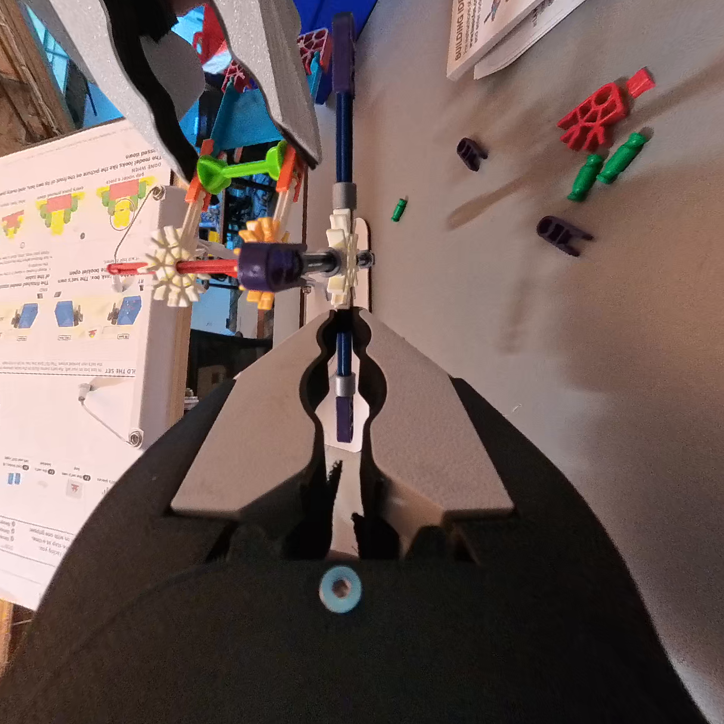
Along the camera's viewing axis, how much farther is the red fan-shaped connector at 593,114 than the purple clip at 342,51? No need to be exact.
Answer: 3 centimeters.
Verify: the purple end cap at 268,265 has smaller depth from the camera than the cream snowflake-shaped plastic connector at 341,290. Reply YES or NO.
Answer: YES.
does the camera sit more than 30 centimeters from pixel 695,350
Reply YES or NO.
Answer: NO.
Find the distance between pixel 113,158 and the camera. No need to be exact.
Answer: 30 centimeters.
